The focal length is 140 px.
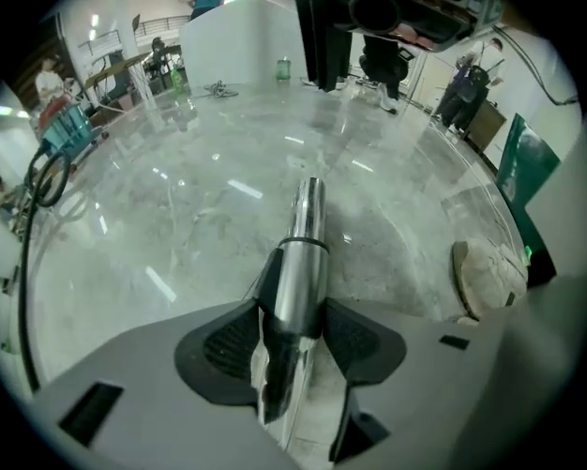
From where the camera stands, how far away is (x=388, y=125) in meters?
0.360

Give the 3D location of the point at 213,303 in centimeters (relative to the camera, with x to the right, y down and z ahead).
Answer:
(-7.3, 6.3, 11.3)

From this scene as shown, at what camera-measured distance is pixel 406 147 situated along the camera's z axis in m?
0.291

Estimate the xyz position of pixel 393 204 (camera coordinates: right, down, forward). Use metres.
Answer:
(0.151, -0.046, 0.187)

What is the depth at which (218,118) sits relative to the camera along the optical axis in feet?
0.910

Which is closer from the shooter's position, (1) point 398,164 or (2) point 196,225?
(2) point 196,225

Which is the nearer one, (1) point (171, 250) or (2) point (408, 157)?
(1) point (171, 250)

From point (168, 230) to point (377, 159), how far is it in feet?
1.173

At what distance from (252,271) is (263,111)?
0.412 m

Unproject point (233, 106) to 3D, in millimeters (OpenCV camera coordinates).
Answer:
(-184, -399, 330)

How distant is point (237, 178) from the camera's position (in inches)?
6.95

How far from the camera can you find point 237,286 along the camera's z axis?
120 millimetres

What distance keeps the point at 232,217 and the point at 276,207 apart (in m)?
0.051

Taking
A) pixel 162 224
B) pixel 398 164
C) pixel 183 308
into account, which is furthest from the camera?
pixel 398 164

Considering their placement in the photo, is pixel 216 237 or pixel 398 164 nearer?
pixel 216 237

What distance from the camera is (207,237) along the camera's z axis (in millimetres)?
138

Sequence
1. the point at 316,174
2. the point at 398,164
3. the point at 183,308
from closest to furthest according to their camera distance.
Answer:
1. the point at 183,308
2. the point at 316,174
3. the point at 398,164

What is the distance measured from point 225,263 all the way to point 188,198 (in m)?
0.106

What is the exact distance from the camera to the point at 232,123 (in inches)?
10.29

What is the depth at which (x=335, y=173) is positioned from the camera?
0.203m

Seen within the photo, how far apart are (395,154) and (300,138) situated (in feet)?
0.724

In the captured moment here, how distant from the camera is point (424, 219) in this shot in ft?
0.597

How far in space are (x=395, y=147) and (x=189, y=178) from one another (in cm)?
43.9
